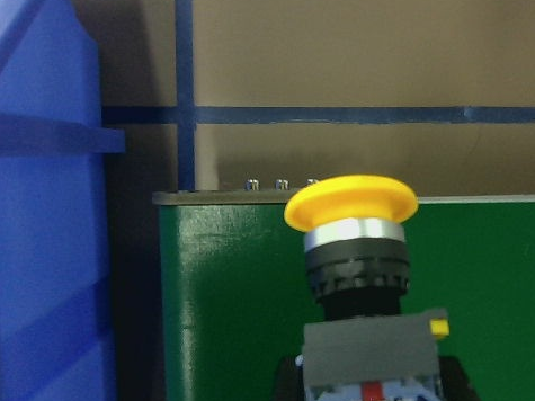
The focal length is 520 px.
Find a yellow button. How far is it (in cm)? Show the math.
Pixel: (351, 196)
Edges: (286, 207), (414, 194)
Span in the image = sqrt((414 - 286)^2 + (207 - 194)^2) = 129 px
True span ≈ 4.1 cm
Depth = focal length * true span / span in the image = 520 * 4.1 / 129 = 16.5 cm
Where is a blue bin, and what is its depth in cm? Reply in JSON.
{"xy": [38, 374], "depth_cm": 21.9}
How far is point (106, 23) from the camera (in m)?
0.301
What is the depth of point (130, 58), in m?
0.303
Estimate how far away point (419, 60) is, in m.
0.307
